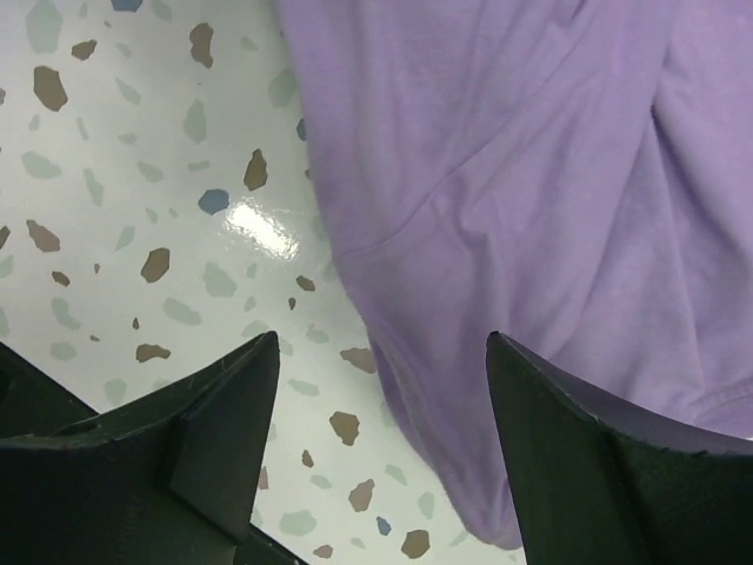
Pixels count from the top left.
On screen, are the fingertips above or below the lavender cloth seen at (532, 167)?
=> below
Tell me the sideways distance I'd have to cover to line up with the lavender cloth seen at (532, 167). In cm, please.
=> right by 6 centimetres
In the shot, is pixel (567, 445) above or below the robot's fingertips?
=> below
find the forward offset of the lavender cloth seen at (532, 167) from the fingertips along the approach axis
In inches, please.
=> around 3 inches
